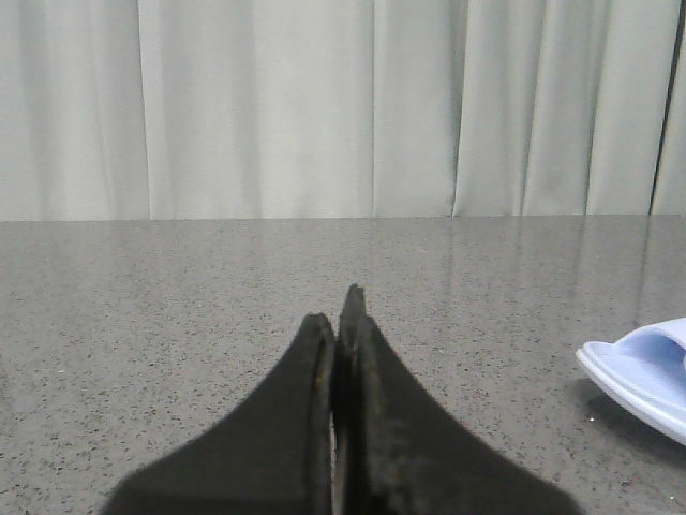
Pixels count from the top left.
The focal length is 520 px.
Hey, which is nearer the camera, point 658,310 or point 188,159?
Point 658,310.

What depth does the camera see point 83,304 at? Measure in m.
0.46 metres.

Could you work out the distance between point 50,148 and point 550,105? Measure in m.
0.68 metres.

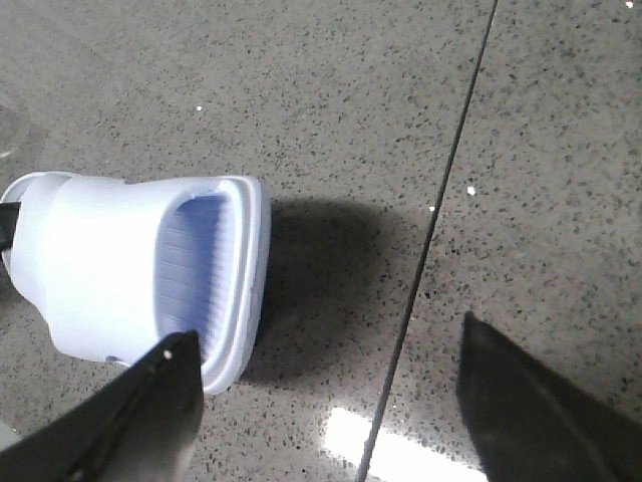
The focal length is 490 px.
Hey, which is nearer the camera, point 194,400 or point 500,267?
Point 194,400.

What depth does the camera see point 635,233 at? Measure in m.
0.20 metres.

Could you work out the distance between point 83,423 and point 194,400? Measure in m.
0.04 metres.

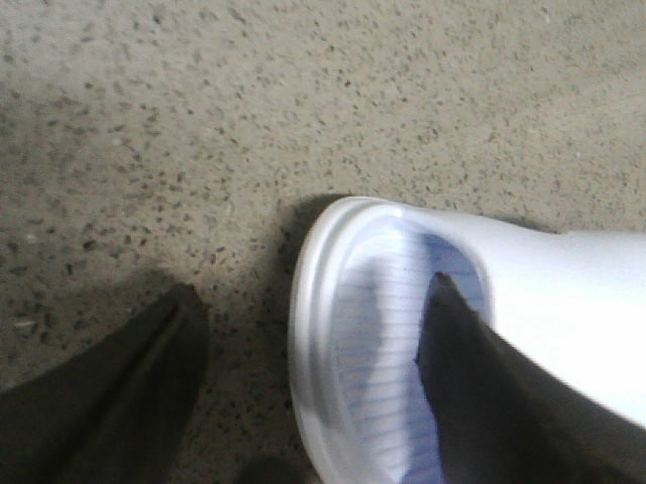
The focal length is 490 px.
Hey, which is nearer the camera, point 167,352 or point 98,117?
Point 167,352.

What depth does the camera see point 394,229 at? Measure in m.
0.14 metres.

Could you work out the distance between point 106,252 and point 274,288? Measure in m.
0.05 metres.

